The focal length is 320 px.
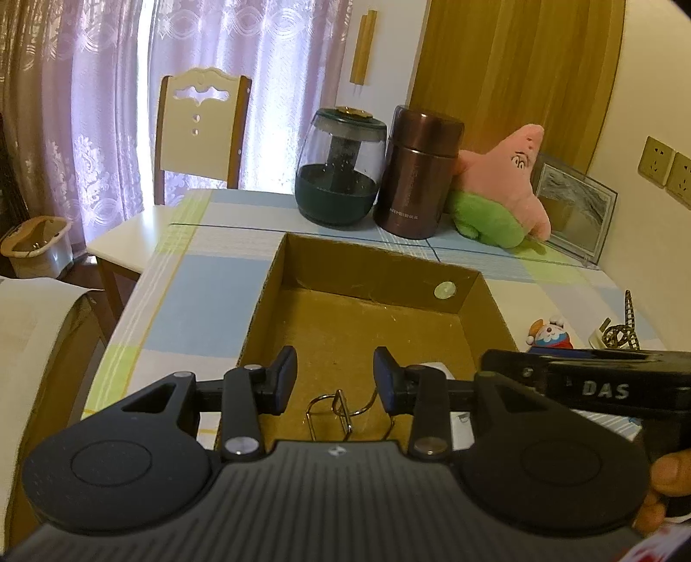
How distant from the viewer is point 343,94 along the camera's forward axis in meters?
0.995

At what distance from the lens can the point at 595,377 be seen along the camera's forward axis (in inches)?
3.79

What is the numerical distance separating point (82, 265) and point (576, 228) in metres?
2.018

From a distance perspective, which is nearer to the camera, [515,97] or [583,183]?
[515,97]

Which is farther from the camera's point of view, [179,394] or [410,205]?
[410,205]

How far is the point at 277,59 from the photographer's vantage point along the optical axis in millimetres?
1069

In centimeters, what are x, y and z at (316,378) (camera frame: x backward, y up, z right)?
(-25.5, -8.6, -1.7)

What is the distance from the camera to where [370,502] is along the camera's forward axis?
0.147 feet

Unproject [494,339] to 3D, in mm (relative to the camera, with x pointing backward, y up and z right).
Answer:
(-273, -61, 148)

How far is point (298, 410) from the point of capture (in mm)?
227

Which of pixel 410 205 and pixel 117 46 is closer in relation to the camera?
pixel 410 205

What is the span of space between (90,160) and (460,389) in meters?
1.641

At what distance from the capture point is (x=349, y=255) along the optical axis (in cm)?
32.0

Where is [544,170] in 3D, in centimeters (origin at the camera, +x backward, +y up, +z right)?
(-53.6, 21.4, 42.7)

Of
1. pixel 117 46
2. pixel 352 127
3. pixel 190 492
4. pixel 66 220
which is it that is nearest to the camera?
pixel 190 492

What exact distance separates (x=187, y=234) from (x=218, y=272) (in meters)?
0.097

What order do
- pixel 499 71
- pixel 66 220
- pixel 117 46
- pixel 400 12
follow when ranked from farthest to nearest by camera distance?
pixel 66 220, pixel 117 46, pixel 400 12, pixel 499 71

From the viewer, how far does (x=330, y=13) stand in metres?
0.958

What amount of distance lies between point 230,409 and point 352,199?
1.327 feet

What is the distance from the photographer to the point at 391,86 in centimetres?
53.7

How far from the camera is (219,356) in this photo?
0.839 ft

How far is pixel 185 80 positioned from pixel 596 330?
4.227 ft

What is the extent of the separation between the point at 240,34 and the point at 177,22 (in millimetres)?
279
